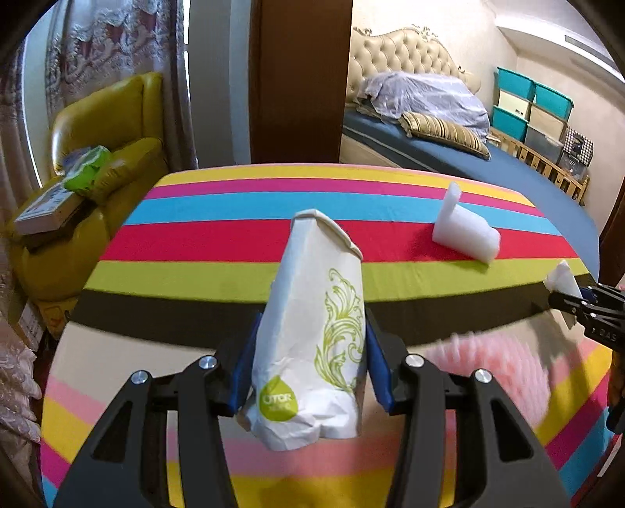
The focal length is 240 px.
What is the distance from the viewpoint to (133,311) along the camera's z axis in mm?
164

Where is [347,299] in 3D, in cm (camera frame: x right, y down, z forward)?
(1.4, 1.7, 9.6)

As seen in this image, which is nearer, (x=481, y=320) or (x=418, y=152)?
(x=481, y=320)

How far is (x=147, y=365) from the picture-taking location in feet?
0.435

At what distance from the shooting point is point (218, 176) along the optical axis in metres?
0.347

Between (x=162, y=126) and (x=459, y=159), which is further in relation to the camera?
(x=162, y=126)

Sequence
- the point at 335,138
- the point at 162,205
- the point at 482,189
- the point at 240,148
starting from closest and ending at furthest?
1. the point at 162,205
2. the point at 482,189
3. the point at 335,138
4. the point at 240,148

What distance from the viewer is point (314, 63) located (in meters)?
0.490

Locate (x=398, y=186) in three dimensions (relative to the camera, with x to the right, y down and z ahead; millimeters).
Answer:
(131, -108, 344)

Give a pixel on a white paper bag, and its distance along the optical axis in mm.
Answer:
(313, 336), 81 mm

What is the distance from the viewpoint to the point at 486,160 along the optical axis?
108.3 cm

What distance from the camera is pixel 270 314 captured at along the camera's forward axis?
3.06 inches

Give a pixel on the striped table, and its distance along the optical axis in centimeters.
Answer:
[234, 242], 23.3 centimeters

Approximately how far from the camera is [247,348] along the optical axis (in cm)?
8.5

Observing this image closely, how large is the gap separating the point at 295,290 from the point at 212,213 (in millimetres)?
231

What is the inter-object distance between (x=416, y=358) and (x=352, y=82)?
78.21 inches

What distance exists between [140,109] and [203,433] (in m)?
1.508

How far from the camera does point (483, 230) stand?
0.221 meters

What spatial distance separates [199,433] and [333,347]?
0.182 feet
